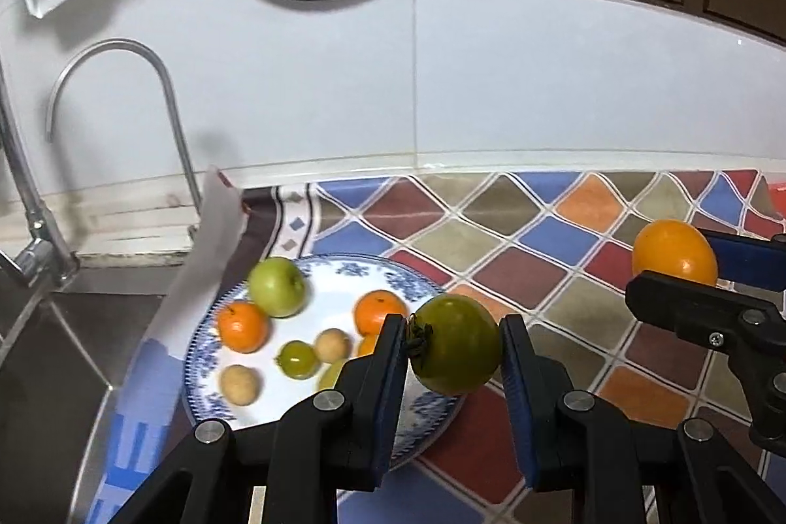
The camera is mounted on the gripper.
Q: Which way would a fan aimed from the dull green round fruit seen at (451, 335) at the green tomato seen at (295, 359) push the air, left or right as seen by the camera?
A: Left
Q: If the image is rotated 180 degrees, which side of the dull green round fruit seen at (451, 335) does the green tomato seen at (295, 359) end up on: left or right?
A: Right
